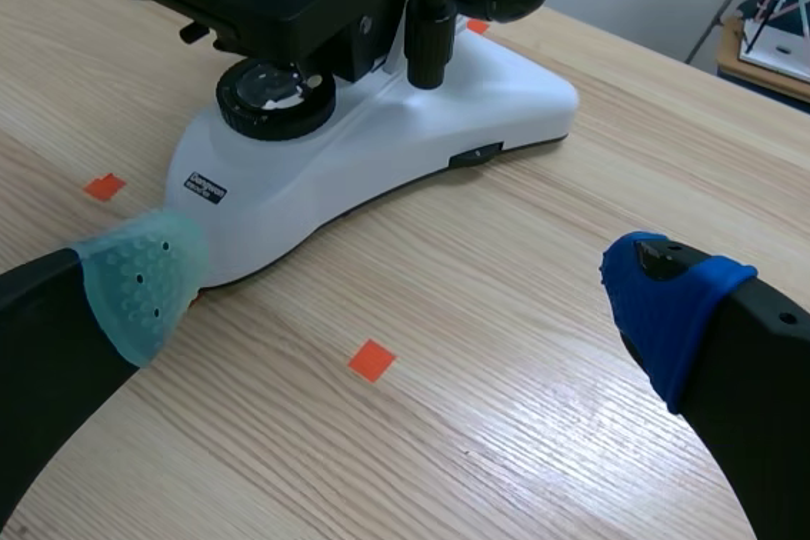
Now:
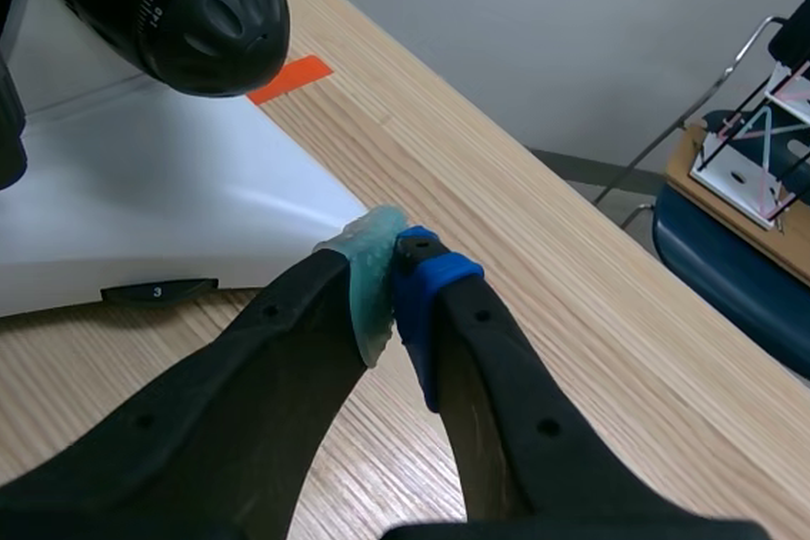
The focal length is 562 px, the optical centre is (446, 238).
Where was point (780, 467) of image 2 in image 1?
out of view
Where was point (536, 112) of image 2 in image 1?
hidden
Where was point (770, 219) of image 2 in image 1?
out of view
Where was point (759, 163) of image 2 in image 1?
[799, 32]
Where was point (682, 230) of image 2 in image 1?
hidden
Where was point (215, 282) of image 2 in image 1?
[500, 145]
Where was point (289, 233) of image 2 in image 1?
[541, 104]
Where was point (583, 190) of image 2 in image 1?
hidden
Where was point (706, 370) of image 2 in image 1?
[806, 148]
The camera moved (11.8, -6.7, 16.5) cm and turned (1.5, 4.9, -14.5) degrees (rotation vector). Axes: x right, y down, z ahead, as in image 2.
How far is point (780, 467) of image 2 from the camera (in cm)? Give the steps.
In image 1: out of view, so can't triangulate
Depth ~ 29.6 cm
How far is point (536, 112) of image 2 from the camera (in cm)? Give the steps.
In image 1: hidden, so can't triangulate
Depth ~ 126.1 cm
